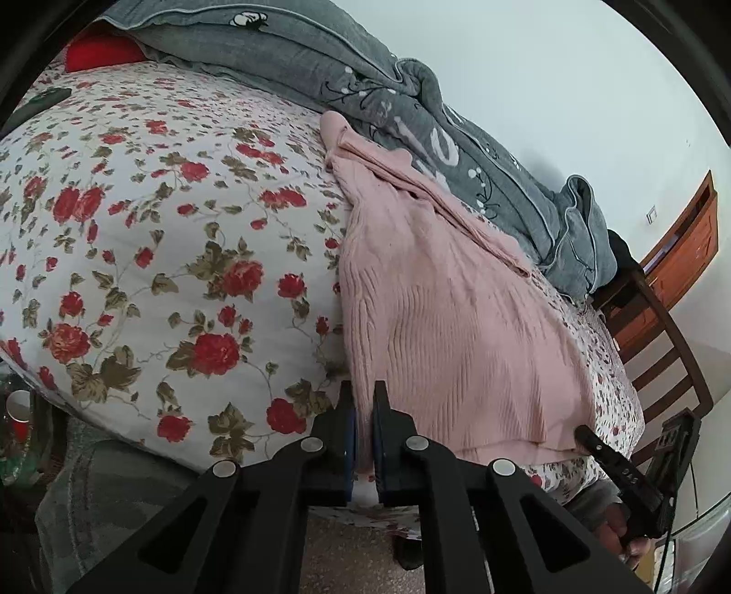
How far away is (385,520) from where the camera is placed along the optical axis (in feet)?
0.437

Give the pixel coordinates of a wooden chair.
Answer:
(676, 337)

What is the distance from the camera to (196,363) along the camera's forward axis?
0.108m

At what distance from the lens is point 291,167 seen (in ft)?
0.651

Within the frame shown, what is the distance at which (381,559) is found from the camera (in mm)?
506

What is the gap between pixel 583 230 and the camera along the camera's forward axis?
24.91 inches

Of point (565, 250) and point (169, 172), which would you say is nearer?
point (169, 172)

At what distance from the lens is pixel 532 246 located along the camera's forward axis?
679mm

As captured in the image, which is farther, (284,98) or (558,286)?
(558,286)

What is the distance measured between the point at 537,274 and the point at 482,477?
0.710m

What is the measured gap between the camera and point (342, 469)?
0.071m

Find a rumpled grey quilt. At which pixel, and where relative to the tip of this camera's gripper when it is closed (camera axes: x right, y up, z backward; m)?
(365, 92), offset (0.010, 0.489, -0.300)

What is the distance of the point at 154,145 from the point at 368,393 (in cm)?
20.6

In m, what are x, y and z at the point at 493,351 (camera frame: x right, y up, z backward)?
(0.097, -0.024, -0.190)

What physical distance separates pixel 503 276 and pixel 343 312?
224mm

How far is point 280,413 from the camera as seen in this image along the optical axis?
11.9cm

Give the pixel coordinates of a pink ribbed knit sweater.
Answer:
(457, 320)

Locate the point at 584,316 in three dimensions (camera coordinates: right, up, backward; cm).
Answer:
(79.0, 0.4, -76.4)

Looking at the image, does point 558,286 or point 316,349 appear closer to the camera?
point 316,349

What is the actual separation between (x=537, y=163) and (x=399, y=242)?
103.5cm
